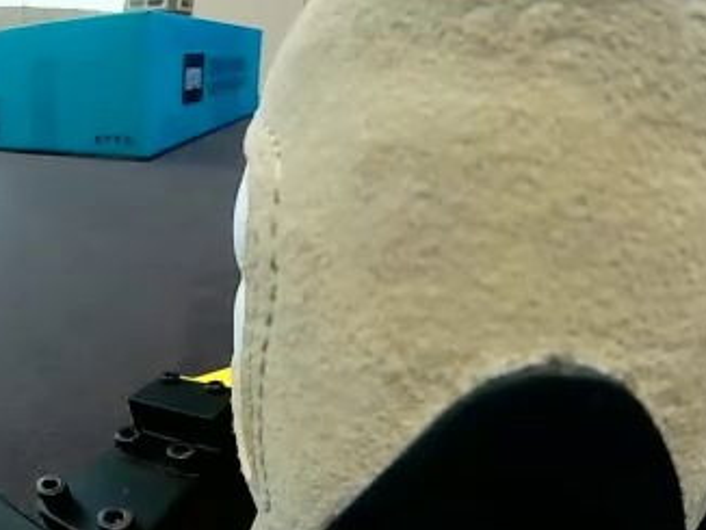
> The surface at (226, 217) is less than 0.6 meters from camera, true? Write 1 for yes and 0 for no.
1
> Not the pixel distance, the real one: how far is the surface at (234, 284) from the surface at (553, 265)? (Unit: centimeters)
~19 centimeters
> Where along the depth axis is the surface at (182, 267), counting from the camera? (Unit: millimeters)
~226 millimeters
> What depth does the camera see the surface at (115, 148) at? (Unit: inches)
~16 inches
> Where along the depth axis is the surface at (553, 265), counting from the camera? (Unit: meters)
~0.04 meters
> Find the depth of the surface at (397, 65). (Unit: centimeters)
~5 centimeters
